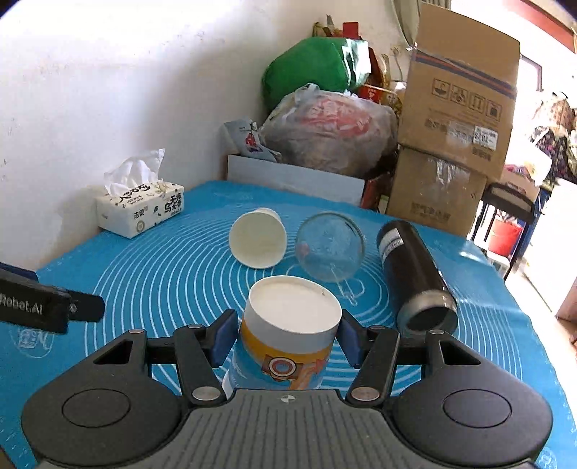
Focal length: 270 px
[request] Which side of the image would the white paper cup move toward on its way to the black flask, the left or the right?
1: right
2: left
[reply] 1
[request] Is the white paper cup too wide to fit between the fingers when they open to 3.3 cm?
1: No
2: Yes
[reply] 2
